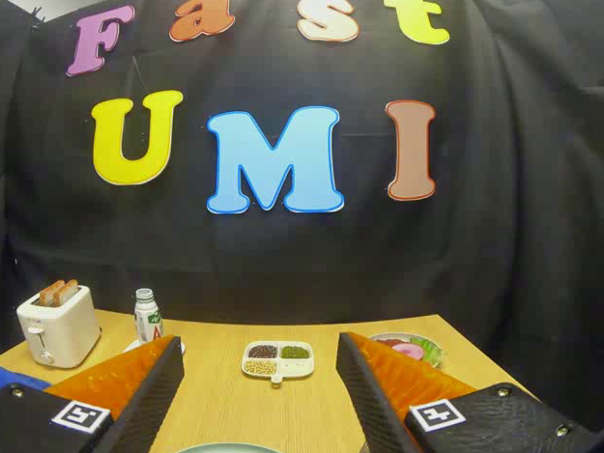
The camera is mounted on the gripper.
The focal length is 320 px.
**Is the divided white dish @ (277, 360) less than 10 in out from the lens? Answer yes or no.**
No

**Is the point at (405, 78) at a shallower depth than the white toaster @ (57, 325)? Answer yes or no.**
No

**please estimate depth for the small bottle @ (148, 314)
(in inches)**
23.7

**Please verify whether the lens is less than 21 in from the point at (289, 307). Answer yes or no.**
No

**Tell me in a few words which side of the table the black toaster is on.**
Left side, but the toaster is white.

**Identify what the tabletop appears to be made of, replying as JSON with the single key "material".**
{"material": "wood"}

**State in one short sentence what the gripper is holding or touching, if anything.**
The gripper does not appear to be holding or touching anything.

